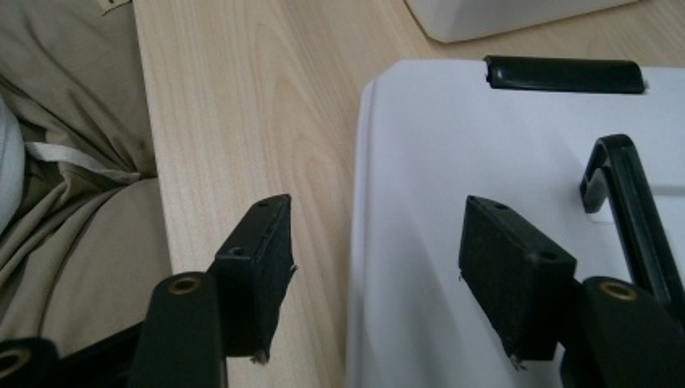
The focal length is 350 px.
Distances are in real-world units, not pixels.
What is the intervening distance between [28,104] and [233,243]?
0.310 metres

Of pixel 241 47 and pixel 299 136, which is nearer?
pixel 299 136

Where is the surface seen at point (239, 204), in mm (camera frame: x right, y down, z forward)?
(-47, 5, 162)

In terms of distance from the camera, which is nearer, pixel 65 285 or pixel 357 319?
pixel 357 319

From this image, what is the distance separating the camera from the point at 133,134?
311mm

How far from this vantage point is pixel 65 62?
0.949 ft

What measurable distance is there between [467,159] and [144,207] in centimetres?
24.2

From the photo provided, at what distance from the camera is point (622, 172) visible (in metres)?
0.086

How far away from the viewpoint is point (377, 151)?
142 millimetres

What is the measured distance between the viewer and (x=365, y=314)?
0.120 meters

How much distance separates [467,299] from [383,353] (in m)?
0.034

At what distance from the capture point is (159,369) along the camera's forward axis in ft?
0.157

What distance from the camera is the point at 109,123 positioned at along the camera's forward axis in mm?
298

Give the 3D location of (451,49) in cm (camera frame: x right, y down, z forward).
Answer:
(6.2, -8.2, 19.8)

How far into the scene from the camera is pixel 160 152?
171 mm

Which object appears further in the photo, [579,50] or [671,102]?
[579,50]

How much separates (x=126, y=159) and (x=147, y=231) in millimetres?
102
